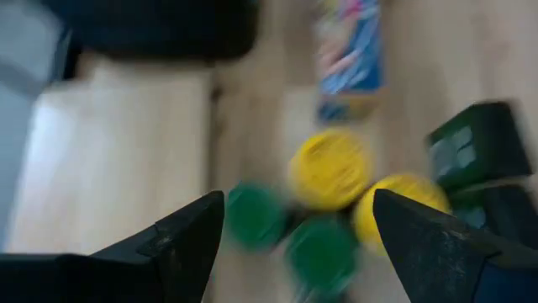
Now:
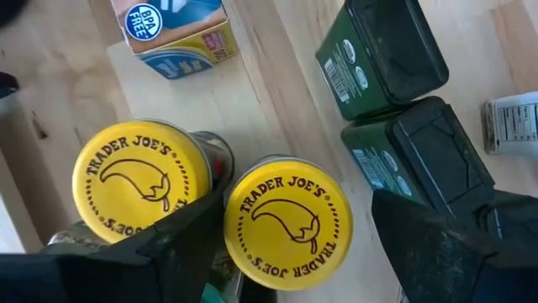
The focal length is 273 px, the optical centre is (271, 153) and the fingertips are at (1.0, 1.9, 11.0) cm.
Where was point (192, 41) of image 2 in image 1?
[354, 103]
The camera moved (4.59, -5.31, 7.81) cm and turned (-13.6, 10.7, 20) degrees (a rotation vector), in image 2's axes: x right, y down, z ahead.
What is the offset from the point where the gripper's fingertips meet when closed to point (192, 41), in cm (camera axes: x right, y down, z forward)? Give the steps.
Same point in image 1: (354, 103)
Lens distortion: small
With the camera's turn undone = (354, 103) rotated by (13.6, -10.7, -20) degrees = (272, 17)
Shift in x = 272 - 192 = 80 px
Pixels from centre = 272 - 271 = 1 px
Depth = (focal length * move right - pixels from centre * move ahead) / shift = (273 * 4.59 - 1 * 7.81) / 80 = (1253.07 - 7.81) / 80 = 1245.26 / 80 = 15.6 cm
Right of the camera = (x - centre x) * depth / focal length = (192 - 271) * 15.6 / 273 = -4.5 cm
Down from the camera = (y - centre y) * depth / focal length = (41 - 153) * 15.6 / 273 = -6.4 cm
From the fingertips = (right, down, depth) - fingertips = (-4.5, -6.4, 15.6) - (1.0, 1.9, 11.0) = (-5.5, -8.3, 4.6) cm
Between the fingers? no
